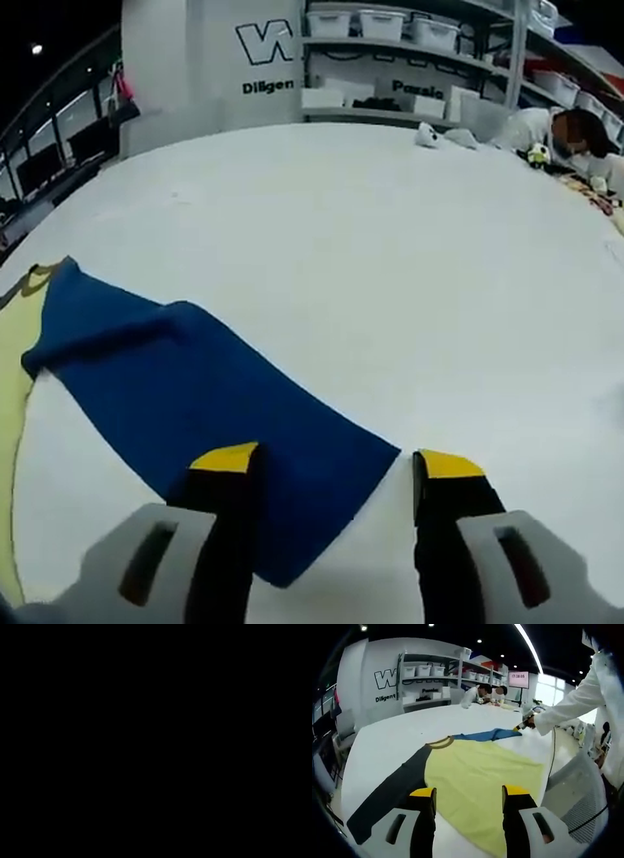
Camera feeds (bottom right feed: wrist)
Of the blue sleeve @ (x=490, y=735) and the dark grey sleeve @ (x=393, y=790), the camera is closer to the dark grey sleeve.
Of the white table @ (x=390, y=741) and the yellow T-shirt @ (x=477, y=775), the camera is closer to the yellow T-shirt.
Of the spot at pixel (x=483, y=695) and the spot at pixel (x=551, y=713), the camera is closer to the spot at pixel (x=551, y=713).
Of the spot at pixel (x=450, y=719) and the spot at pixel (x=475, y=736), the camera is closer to the spot at pixel (x=475, y=736).
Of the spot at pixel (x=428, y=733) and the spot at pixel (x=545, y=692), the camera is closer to the spot at pixel (x=428, y=733).
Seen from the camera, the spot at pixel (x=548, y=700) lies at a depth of 386.8 centimeters.
